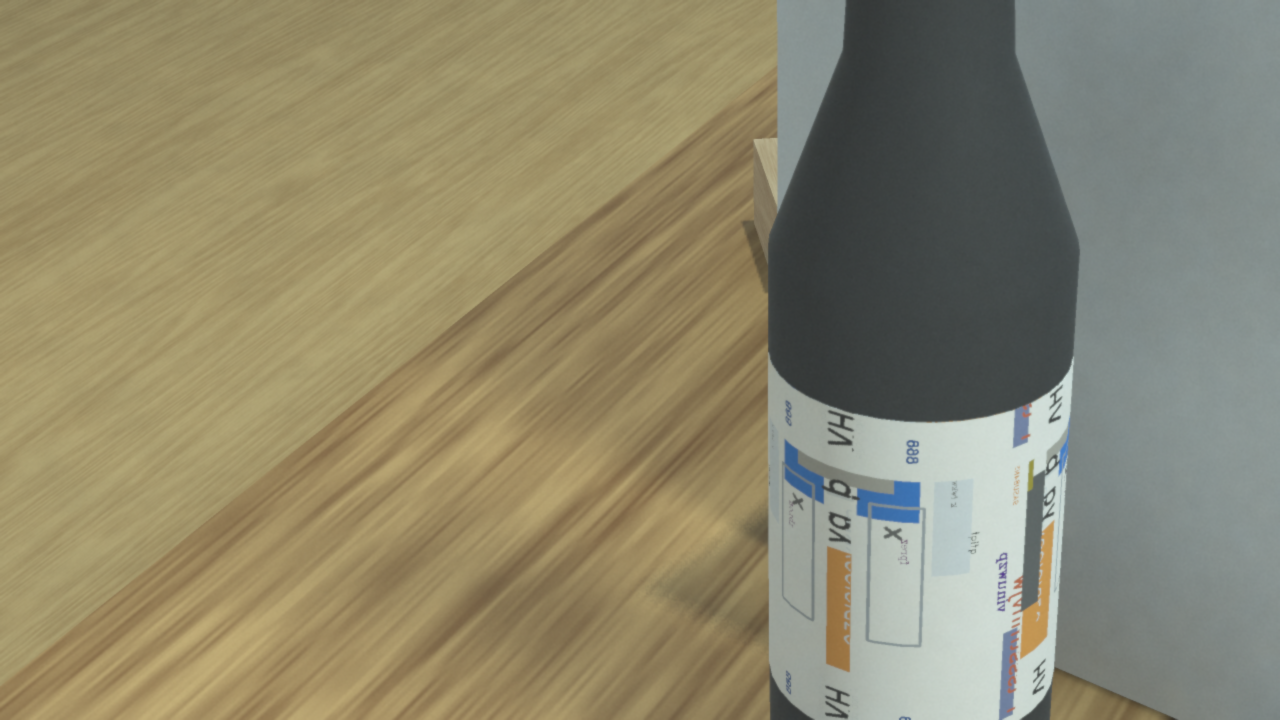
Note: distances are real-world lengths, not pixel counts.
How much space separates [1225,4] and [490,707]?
234mm

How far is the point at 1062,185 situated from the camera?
1.699 feet

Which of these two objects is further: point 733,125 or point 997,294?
point 733,125

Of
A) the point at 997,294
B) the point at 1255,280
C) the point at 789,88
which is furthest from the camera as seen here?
the point at 789,88

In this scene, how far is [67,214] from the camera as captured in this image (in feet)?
7.454

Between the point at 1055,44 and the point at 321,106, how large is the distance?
2040mm

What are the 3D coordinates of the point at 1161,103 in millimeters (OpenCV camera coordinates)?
(107, -53, 493)

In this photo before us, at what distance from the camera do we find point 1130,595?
1.802ft

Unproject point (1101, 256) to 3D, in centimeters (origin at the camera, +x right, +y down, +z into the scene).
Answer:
(10.0, -2.2, 51.8)

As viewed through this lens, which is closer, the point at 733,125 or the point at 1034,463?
the point at 1034,463

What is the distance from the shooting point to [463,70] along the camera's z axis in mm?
2570

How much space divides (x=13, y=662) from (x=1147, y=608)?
3.995ft

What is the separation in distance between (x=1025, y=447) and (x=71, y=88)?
2.226m

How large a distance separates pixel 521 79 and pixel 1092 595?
2029 mm

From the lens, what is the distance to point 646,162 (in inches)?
92.14

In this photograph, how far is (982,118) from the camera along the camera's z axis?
436mm

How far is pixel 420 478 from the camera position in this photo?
2.169 ft

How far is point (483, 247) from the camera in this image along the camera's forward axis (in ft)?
7.158

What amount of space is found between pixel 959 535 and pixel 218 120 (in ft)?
6.834

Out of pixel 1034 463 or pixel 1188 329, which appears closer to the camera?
pixel 1034 463

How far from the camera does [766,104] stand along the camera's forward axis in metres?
0.891

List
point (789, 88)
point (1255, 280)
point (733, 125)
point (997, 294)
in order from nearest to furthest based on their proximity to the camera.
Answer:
point (997, 294) → point (1255, 280) → point (789, 88) → point (733, 125)

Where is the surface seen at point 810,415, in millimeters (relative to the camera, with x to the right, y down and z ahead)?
(33, 11, 461)
